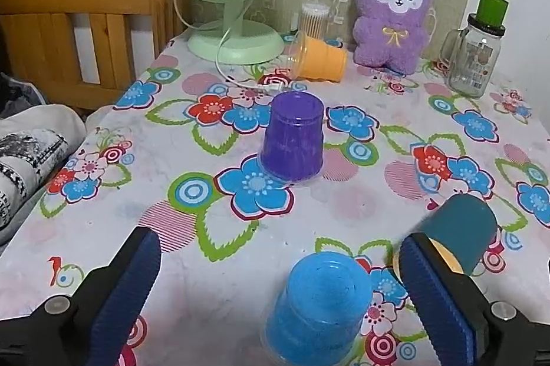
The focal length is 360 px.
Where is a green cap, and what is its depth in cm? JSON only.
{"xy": [493, 10], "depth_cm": 50.7}
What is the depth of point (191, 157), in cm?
40.4
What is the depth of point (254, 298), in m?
0.275
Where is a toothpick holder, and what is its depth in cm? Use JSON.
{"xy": [312, 19], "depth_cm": 65.7}
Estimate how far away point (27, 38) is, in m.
0.757
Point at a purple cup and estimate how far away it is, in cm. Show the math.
Pixel: (293, 137)
Opposite edges: (285, 182), (306, 92)
Size in the image = √((306 - 285)² + (182 - 92)²) = 92 px
Physical size ≈ 9.6 cm
Depth = focal length × physical size / size in the image = 360 × 9.6 / 92 = 37.6 cm
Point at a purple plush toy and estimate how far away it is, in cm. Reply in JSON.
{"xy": [392, 13], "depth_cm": 58.2}
